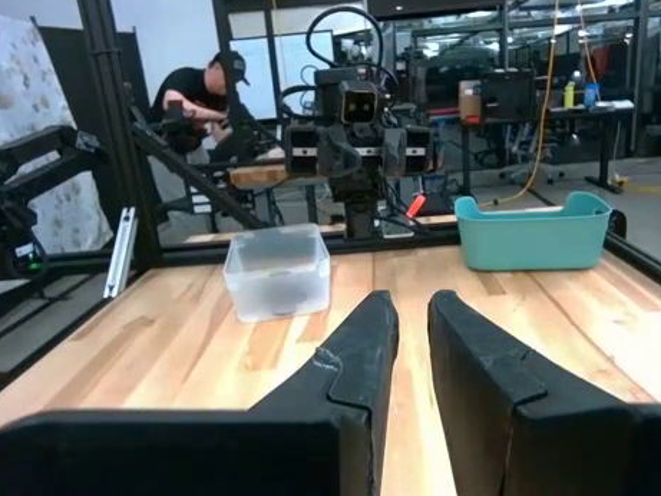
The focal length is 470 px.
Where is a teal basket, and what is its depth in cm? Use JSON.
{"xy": [514, 240], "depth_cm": 61.7}
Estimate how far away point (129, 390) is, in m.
0.439
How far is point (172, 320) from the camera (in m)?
0.581
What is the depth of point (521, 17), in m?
3.735
